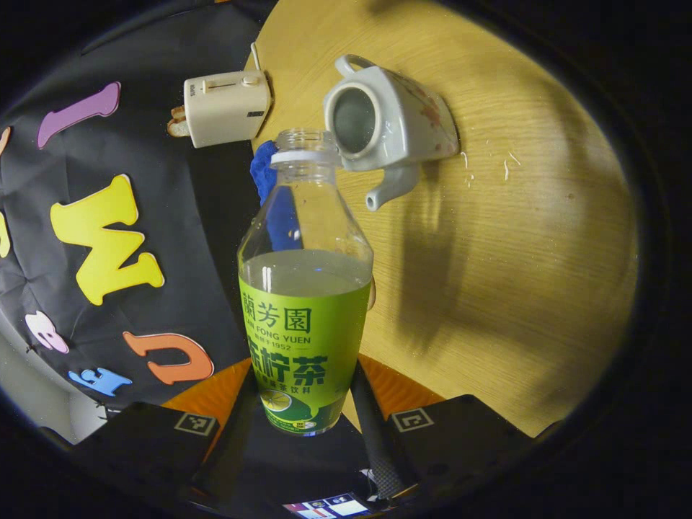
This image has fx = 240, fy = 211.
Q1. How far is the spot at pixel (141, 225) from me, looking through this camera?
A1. 15.1 inches

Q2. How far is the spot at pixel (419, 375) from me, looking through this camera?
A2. 8.9 inches

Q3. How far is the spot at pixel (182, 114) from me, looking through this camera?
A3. 10.3 inches

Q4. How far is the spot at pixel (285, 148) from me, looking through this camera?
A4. 3.5 inches

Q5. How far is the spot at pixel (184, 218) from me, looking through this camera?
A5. 17.3 inches

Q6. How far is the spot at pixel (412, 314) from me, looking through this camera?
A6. 8.6 inches

